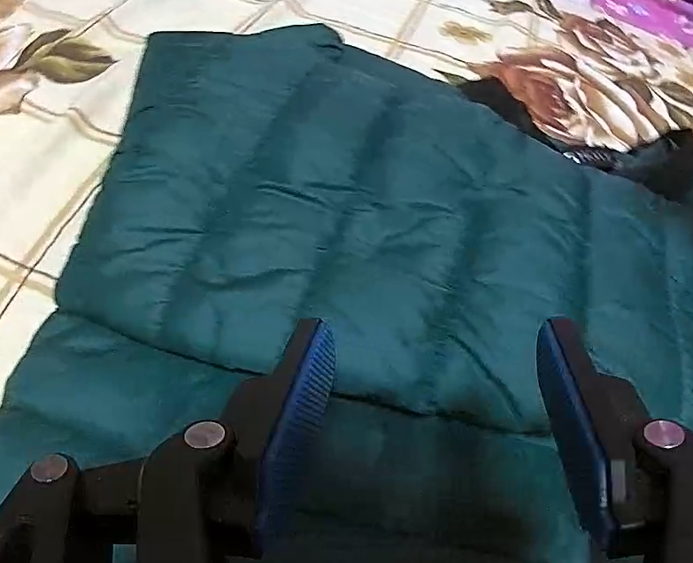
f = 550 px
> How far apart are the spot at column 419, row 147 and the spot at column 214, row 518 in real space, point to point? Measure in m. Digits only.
0.195
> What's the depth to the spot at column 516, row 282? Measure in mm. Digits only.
200
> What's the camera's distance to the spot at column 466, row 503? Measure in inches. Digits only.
6.8
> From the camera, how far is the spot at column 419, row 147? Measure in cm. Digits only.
23.6
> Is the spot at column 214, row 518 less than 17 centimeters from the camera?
yep
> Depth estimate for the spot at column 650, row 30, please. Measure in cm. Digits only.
63.1
